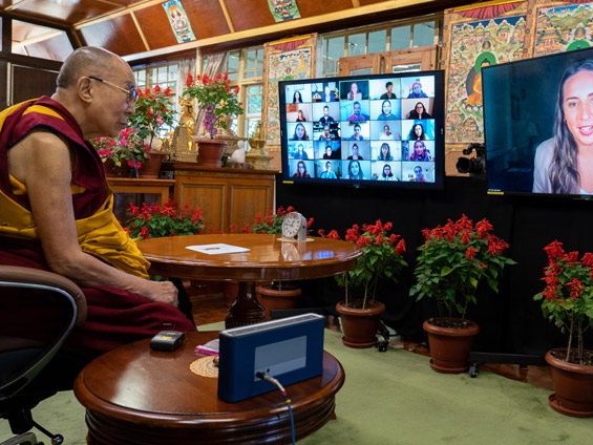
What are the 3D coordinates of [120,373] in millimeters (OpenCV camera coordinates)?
(-374, 321, 1244)

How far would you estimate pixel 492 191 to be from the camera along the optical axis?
3402 mm

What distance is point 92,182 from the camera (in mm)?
1622

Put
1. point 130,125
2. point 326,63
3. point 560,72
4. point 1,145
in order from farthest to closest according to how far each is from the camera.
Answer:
point 326,63 > point 130,125 > point 560,72 > point 1,145

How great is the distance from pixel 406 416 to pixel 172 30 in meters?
6.37

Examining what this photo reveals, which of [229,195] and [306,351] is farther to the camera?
[229,195]

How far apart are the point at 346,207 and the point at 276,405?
348 centimetres

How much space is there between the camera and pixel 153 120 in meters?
4.29

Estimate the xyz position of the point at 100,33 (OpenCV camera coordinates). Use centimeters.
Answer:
(-290, -281, 868)

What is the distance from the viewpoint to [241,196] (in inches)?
187

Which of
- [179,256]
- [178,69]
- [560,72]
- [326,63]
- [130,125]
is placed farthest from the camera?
[178,69]

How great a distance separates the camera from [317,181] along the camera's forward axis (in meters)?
4.45

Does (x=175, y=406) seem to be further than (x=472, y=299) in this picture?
No

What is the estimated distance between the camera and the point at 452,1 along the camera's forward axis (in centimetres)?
468

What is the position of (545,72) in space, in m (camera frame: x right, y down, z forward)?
(1.36, -0.82, 3.03)

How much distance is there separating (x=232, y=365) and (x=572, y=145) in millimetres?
2542

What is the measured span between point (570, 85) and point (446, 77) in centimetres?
186

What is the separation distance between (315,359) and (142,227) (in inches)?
117

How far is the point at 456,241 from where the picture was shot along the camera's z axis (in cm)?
323

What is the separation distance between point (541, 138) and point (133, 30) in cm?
649

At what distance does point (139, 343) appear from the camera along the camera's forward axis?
4.82 feet

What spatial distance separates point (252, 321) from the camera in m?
2.60

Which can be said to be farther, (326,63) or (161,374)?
(326,63)
